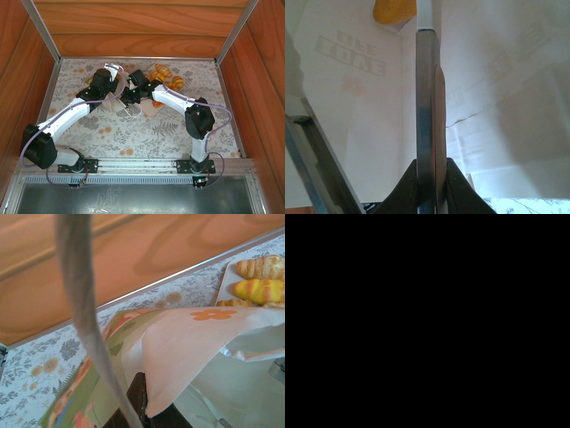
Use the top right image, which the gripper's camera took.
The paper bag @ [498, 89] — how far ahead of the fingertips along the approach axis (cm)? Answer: 11.3
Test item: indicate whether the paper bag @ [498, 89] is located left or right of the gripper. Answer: right
